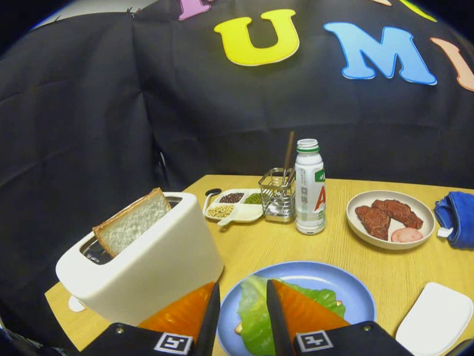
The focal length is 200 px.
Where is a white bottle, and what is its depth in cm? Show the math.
Pixel: (309, 188)
Opposite edges: (294, 186), (325, 186)
Apparent size = 325 - 294 = 31 px
Actual size ≈ 5.7 cm
Depth = focal length × actual size / apparent size = 200 × 5.7 / 31 = 36.8 cm
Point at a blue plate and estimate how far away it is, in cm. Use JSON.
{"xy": [332, 283], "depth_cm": 25.1}
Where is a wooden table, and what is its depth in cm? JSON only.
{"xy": [401, 264], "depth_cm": 24.9}
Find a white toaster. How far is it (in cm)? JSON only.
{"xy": [150, 264], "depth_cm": 17.9}
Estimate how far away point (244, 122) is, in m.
0.674
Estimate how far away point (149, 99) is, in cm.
74.9
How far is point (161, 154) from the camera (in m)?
0.909
